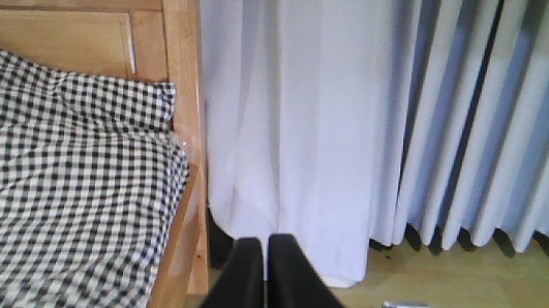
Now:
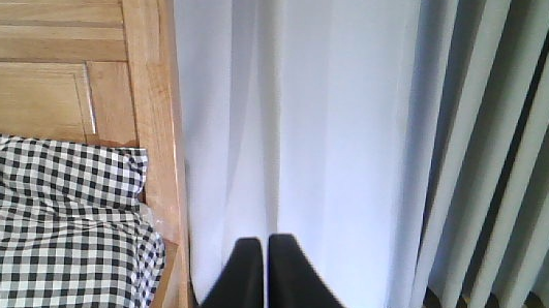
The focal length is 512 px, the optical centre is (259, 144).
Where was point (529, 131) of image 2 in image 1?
[488, 79]
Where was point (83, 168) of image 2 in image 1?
[125, 97]
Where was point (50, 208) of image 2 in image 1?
[100, 126]
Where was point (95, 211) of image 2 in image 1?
[135, 130]
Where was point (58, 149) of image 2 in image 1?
[106, 82]
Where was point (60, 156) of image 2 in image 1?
[108, 87]
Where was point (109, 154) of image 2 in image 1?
[145, 87]
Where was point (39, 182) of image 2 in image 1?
[92, 106]
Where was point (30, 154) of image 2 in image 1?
[85, 85]
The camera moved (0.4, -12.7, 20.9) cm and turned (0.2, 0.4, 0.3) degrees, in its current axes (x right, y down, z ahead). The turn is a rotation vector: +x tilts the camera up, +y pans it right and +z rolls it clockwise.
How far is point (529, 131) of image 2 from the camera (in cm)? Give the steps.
Match in image 1: (488, 79)
Lens distortion: small
Without the rotation = (488, 79) rotated by (-0.2, -0.4, -0.3) degrees = (483, 80)
Disparity in y = 80 - 131 = -51 px
Pixels from centre = 80 - 144 = -64 px
Depth = (focal length * move down - pixels from centre * move ahead) / disparity = (512 * (-12.7) - (-64) * 20.9) / (-51) = (-6502.4 - (-1337.6)) / (-51) = -5164.8 / (-51) = 101.3 cm
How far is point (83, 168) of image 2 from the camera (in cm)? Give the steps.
Match in image 1: (125, 97)
Lens distortion: small
Without the rotation = (125, 97) rotated by (-0.2, -0.4, -0.3) degrees = (121, 99)
Disparity in y = 99 - 168 = -69 px
Pixels from centre = 99 - 144 = -45 px
Depth = (focal length * move down - pixels from centre * move ahead) / disparity = (512 * (-12.7) - (-45) * 20.9) / (-69) = (-6502.4 - (-940.5)) / (-69) = -5561.9 / (-69) = 80.6 cm
